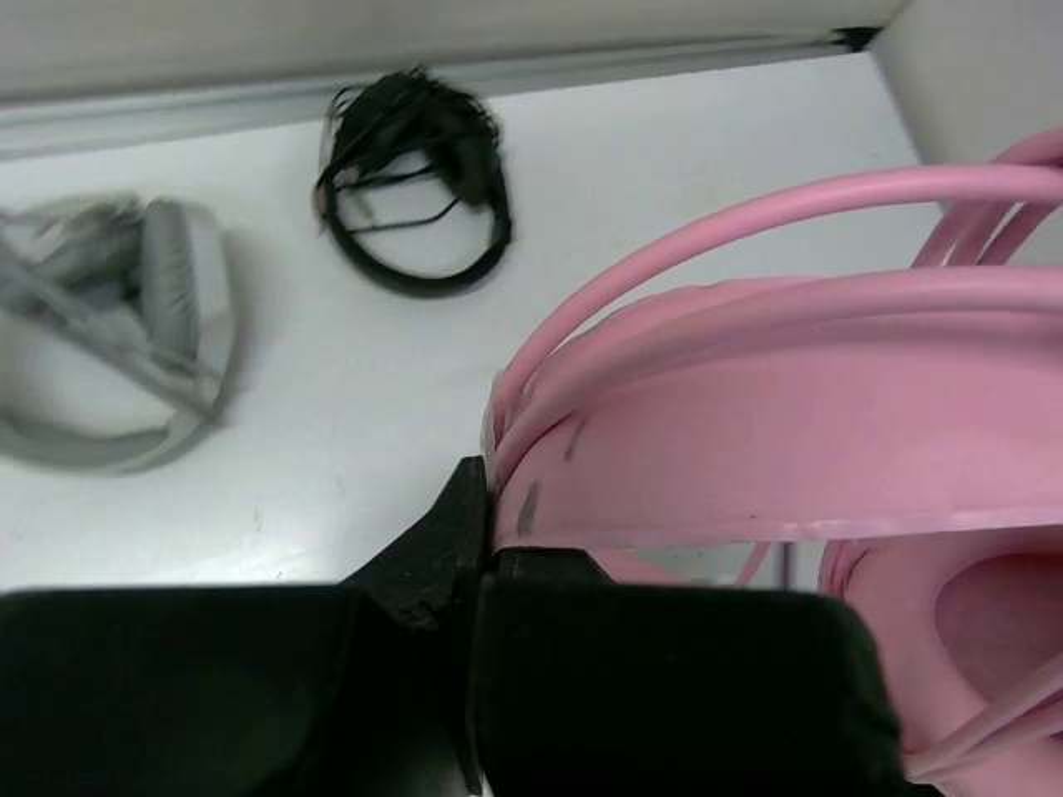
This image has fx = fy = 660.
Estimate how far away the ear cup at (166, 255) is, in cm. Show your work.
Actual size ≈ 10.0 cm
Edge pixels: (165, 199), (170, 349)
Size in pixels = √((170 - 165)² + (349 - 199)²) = 150 px
Depth = focal length × actual size / size in pixels = 660 × 10.0 / 150 = 44.0 cm
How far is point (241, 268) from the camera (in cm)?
52.6
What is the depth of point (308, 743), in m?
0.033
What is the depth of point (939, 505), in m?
0.078
